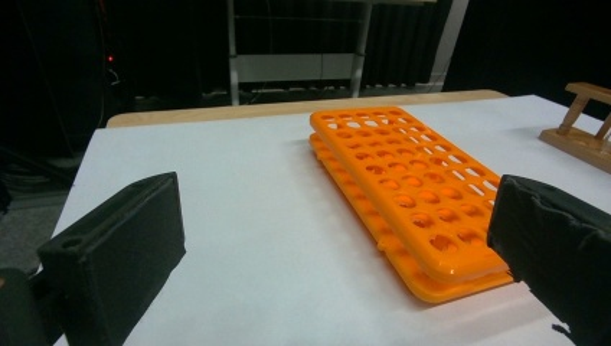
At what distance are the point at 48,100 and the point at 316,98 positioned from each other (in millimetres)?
1502

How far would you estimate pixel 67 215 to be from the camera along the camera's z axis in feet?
0.88

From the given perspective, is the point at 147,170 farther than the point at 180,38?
No

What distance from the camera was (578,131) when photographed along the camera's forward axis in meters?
0.47

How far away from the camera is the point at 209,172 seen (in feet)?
1.11

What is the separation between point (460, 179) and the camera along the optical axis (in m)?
0.27

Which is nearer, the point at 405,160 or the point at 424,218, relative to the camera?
the point at 424,218

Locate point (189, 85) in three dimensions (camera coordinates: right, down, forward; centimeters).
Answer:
(-61.2, -46.3, 164.5)

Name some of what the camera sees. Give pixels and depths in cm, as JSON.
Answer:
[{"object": "orange rack", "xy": [402, 188], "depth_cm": 25.4}]

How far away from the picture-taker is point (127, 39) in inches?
66.36

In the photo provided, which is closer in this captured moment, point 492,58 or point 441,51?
point 492,58

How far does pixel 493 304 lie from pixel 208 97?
6.999 ft

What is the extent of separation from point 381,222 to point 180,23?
62.09 inches

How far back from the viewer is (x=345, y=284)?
230mm

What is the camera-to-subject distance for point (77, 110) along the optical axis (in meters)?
1.21

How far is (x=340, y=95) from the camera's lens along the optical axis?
2256mm

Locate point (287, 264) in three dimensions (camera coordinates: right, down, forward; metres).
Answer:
(-0.014, 0.070, 0.243)

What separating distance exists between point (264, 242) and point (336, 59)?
5.828 ft
